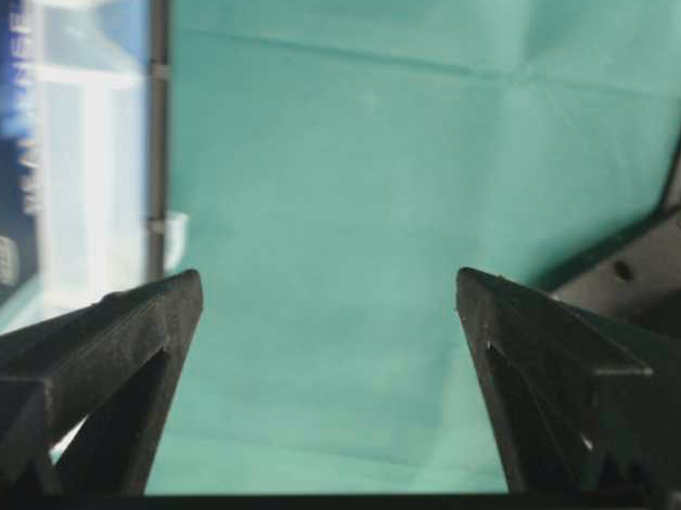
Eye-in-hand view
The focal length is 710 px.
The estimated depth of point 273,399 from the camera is 424 mm.
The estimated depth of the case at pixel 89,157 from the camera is 203 mm.
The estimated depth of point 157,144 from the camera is 263 mm.
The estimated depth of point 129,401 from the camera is 127 mm.
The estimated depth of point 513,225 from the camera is 380 mm.
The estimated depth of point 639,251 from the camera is 358 mm.
